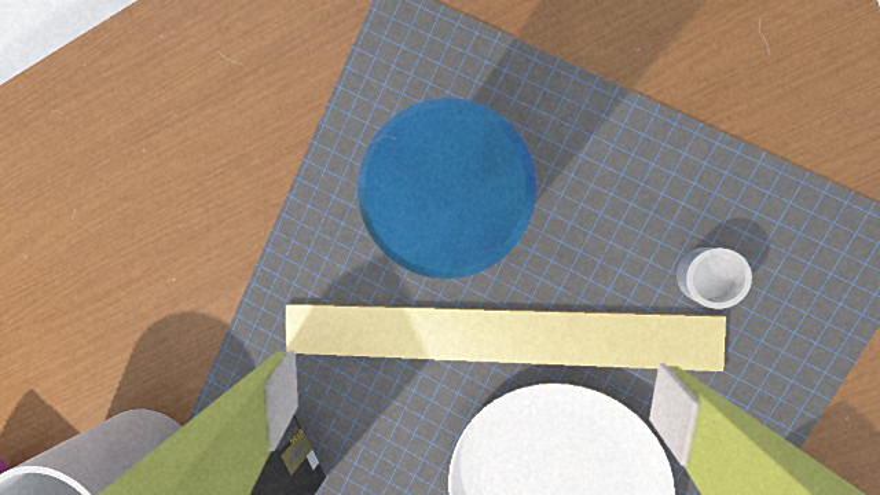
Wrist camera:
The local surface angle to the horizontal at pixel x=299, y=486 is 90°.
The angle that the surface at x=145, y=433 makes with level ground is 89°.
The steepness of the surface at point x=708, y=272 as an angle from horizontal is 0°.
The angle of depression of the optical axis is 81°.
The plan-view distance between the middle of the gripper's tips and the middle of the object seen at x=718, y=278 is 0.13 m.
